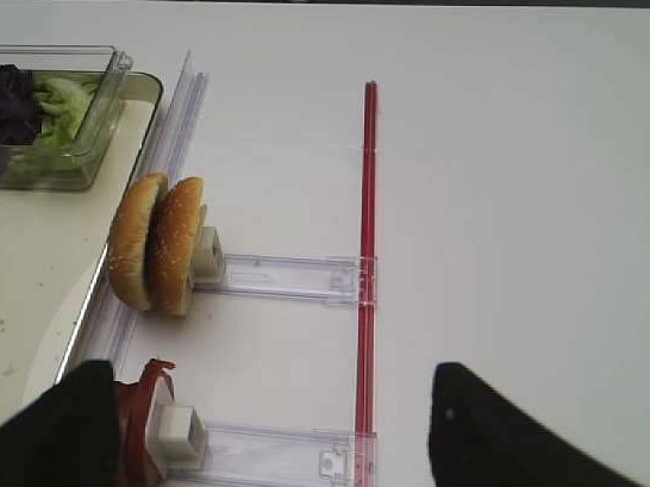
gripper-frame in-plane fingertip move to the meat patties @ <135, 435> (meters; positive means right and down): -0.069, 0.121
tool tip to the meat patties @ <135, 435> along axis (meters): 0.138
